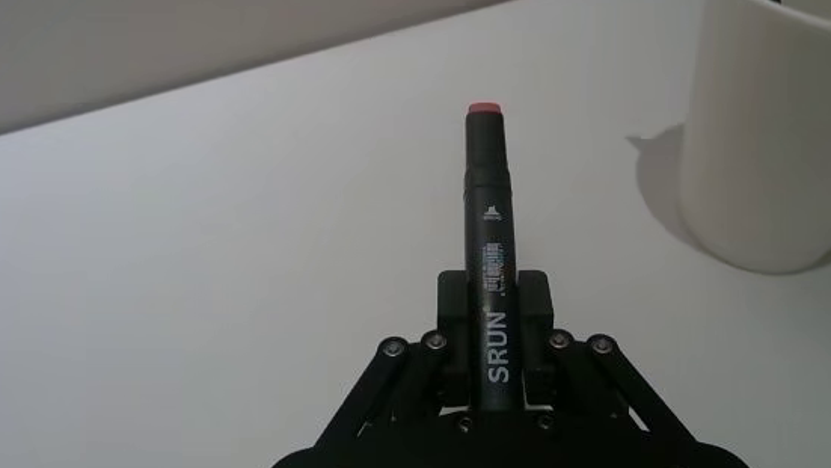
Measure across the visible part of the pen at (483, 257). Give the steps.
Physical size ≈ 1.5 cm
Opposite edges: (465, 258), (514, 256)
Size in pixels = √((514 - 465)² + (258 - 256)²) = 49 px
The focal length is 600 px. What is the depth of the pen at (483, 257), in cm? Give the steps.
Distance from the camera = focal length · physical size / size in pixels = 600 · 1.5 / 49 = 18.4 cm
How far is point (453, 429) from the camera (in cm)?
11.5
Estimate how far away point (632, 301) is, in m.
0.222
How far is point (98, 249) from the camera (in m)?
0.253
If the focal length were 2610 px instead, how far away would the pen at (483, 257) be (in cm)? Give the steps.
Distance from the camera = focal length · physical size / size in pixels = 2610 · 1.5 / 49 = 79.9 cm
